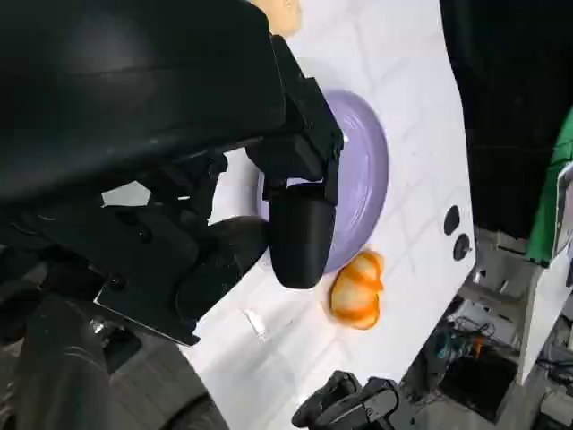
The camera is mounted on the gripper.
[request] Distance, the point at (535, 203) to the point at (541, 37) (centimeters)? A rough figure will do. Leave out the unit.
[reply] 38
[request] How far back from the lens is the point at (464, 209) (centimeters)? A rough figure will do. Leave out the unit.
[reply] 68
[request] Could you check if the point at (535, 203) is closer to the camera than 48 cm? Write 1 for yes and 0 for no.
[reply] 0
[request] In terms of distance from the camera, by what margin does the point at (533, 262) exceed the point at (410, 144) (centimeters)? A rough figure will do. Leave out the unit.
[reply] 43
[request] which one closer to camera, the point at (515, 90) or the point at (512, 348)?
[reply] point at (515, 90)
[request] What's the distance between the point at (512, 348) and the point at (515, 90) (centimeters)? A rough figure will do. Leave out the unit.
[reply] 205
